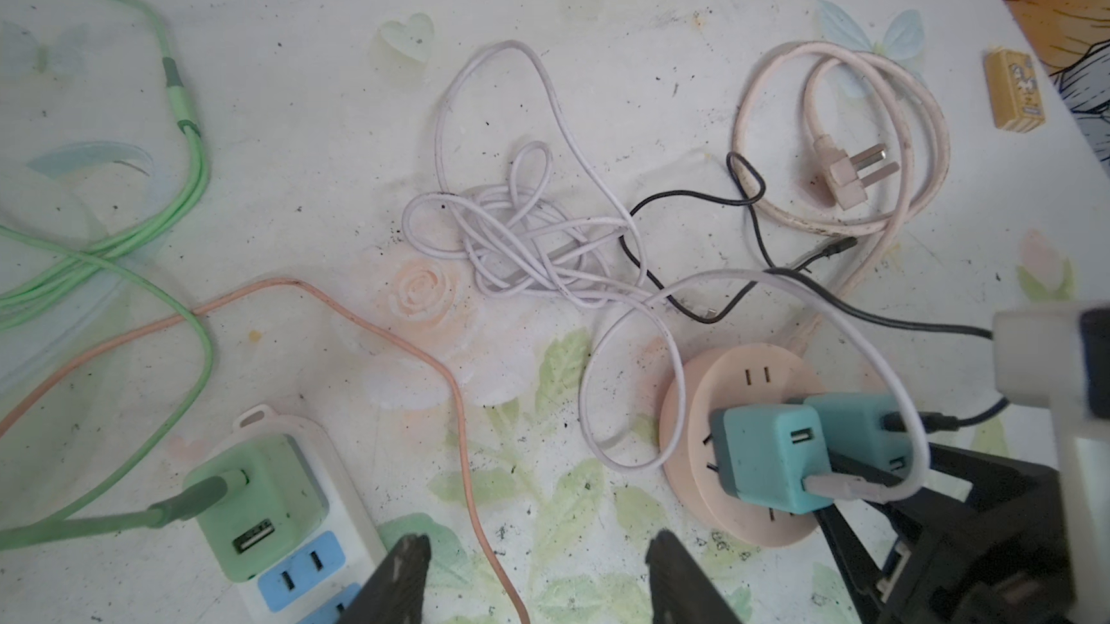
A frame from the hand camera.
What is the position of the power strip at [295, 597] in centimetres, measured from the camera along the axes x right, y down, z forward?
(-10.4, 11.3, 18.5)

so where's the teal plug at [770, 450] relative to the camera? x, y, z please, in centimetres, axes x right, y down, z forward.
(10.4, 5.7, 19.5)

